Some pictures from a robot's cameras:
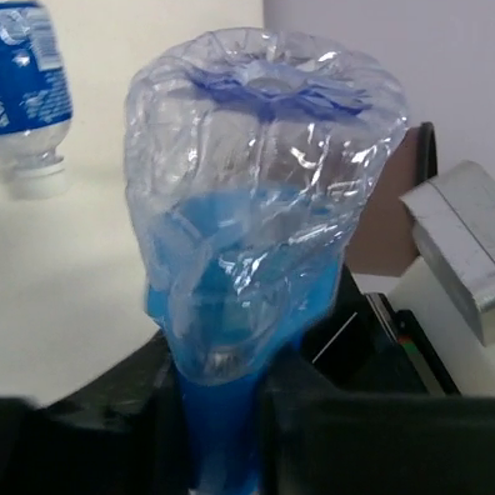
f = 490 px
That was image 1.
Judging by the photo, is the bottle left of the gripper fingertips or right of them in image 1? Left
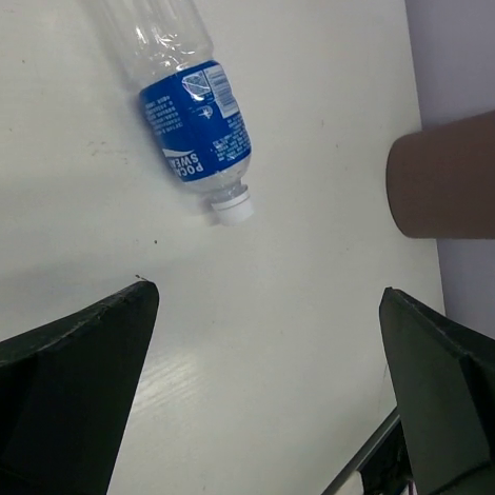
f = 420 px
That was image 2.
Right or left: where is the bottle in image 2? Left
